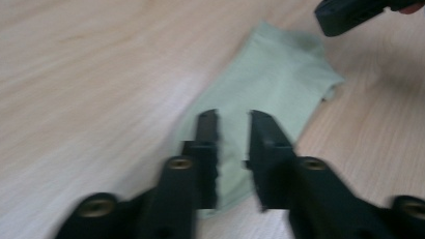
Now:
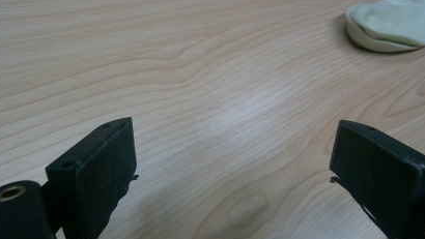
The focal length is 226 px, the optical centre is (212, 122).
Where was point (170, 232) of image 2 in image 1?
out of view
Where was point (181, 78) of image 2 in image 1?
out of view
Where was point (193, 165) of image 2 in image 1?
out of view
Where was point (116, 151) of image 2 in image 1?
on the gripper
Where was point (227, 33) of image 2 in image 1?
out of view
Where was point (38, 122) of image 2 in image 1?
out of view
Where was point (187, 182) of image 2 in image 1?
out of view
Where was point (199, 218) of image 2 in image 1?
out of view
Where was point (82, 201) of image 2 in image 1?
on the gripper
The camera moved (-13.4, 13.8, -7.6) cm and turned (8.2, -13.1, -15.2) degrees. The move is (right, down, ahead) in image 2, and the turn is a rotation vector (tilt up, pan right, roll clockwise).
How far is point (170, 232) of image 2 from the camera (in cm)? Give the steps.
Match in image 1: out of view, so can't triangulate
Depth: about 10.7 cm
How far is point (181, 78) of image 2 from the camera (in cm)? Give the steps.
Match in image 1: out of view, so can't triangulate
Depth: about 16.4 cm
